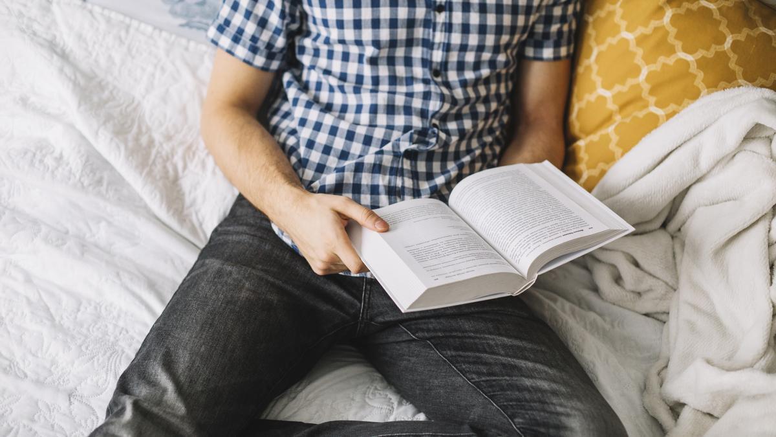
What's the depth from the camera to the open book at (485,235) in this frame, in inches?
roughly 35.7 in
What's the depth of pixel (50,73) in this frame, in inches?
roughly 43.6 in
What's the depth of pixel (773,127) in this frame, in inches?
roughly 37.4 in
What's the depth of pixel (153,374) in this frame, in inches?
roughly 33.7 in
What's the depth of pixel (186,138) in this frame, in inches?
roughly 45.2 in
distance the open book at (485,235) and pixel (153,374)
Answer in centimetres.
roughly 37.1 cm
